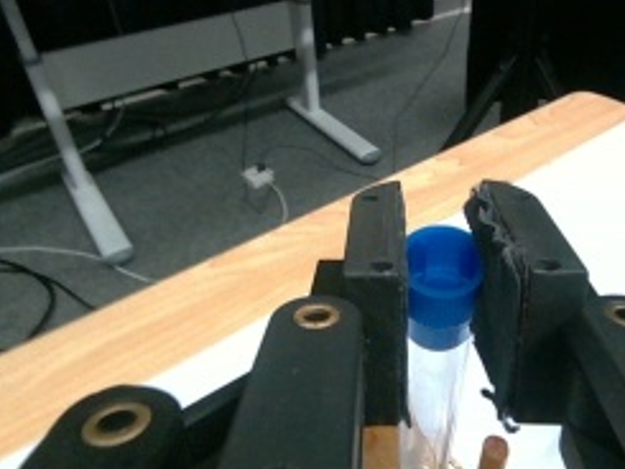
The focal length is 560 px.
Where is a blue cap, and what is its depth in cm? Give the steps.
Position in the image: (442, 253)
Endpoints: (442, 227), (446, 347)
Span in the image = sqrt((446 - 442)**2 + (347 - 227)**2) = 120 px
Actual span ~ 2.0 cm
Depth = focal length * actual span / span in the image = 560 * 2.0 / 120 = 9.3 cm
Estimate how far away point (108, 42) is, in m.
1.44
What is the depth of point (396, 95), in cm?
207.7
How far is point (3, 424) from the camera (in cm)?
30.9
